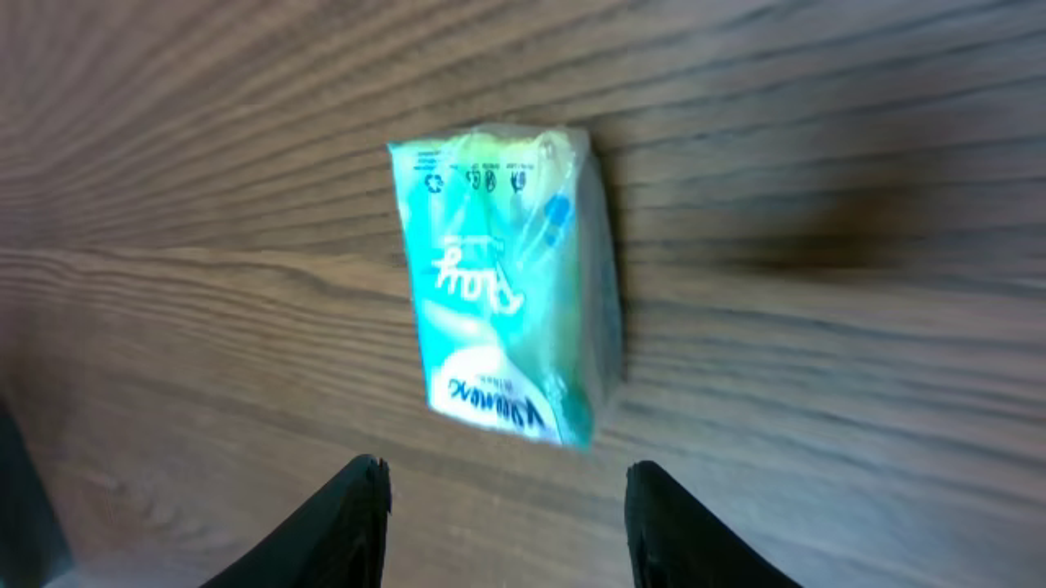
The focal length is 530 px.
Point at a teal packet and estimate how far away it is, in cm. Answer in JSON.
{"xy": [499, 188], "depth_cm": 11.0}
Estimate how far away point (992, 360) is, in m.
0.103
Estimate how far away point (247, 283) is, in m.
0.214
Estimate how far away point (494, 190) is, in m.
0.111
